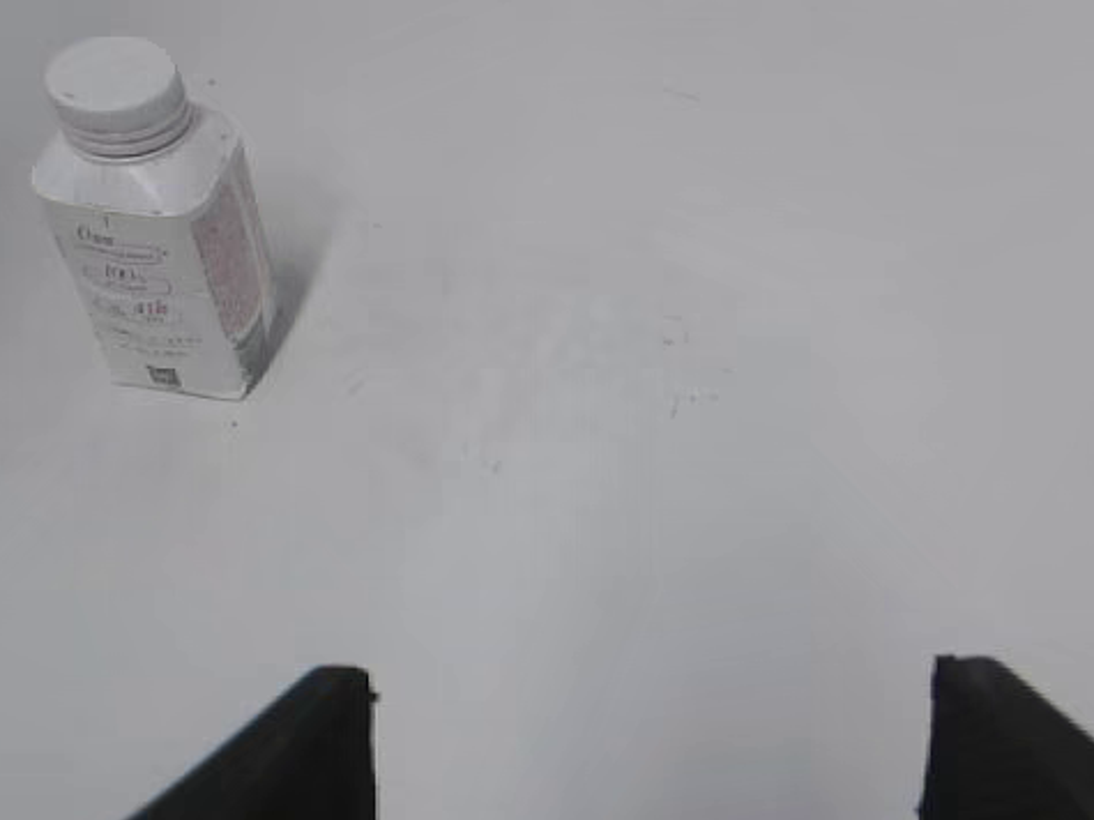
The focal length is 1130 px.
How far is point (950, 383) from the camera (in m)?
0.482
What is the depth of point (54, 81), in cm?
35.0
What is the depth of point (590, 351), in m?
0.477
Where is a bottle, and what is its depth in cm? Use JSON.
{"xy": [160, 268], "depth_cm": 38.8}
